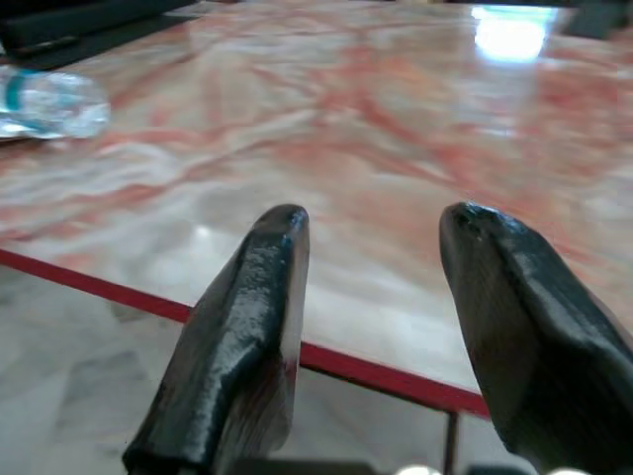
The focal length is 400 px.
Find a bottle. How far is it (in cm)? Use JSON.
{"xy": [45, 102], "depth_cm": 33.5}
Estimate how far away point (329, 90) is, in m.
0.433
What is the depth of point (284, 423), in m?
0.070
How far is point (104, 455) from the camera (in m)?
0.831
